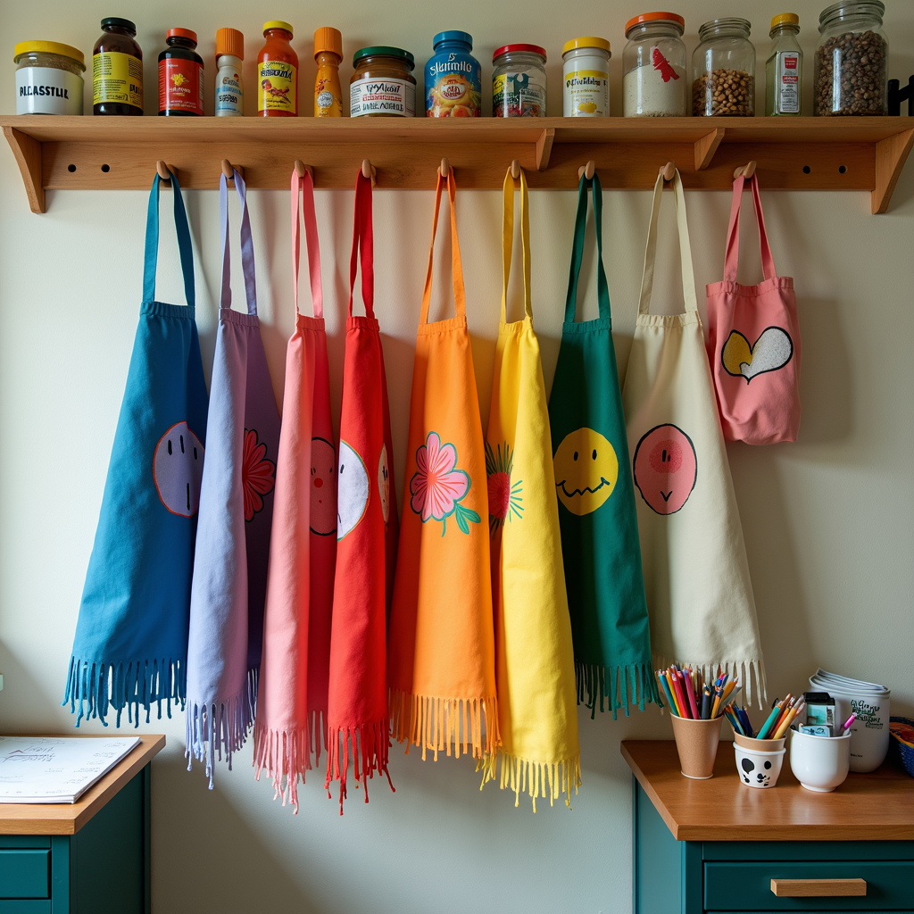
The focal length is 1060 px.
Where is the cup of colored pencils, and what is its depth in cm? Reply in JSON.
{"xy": [695, 716], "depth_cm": 154.5}
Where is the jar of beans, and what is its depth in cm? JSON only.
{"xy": [724, 70], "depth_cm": 160.4}
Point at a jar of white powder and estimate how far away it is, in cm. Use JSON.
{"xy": [654, 67], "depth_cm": 159.1}
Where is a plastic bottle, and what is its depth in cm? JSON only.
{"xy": [785, 68], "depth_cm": 159.5}
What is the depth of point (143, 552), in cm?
154.4
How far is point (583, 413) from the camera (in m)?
1.620
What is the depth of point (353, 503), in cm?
154.7
